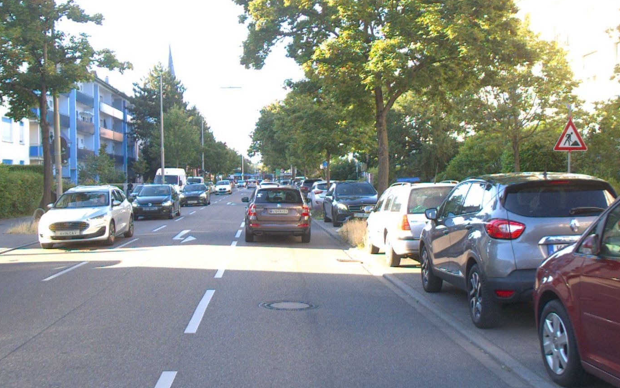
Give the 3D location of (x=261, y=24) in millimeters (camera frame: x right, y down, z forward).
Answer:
(-1176, -3894, 17504)

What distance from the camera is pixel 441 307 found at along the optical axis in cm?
913

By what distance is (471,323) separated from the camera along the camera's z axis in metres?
8.04

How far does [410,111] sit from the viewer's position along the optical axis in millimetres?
40507

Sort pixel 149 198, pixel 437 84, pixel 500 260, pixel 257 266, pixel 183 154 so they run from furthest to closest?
pixel 183 154 → pixel 149 198 → pixel 437 84 → pixel 257 266 → pixel 500 260

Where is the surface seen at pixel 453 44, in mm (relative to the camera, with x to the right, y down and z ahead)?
(3226, -3203, 16500)

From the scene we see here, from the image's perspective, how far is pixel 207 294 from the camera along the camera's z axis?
10.2 meters

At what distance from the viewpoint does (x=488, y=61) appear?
59.2 feet

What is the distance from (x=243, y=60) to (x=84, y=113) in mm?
60589

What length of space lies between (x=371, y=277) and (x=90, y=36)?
669 inches

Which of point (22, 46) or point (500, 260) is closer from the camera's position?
point (500, 260)

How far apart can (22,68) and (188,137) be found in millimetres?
37579

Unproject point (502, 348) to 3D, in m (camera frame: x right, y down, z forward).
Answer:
(1.82, 1.38, 6.98)

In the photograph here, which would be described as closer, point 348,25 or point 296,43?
point 348,25

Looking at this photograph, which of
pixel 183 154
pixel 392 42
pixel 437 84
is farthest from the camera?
pixel 183 154

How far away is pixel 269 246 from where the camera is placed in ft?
59.2

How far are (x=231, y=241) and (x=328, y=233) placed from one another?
14.6ft

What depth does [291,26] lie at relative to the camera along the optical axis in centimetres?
1939

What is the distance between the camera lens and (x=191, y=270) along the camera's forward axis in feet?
41.8

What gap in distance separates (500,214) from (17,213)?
2899 cm

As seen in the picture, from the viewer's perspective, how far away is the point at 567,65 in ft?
87.6

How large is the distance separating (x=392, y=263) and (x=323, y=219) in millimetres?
16577

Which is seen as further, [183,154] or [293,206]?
[183,154]
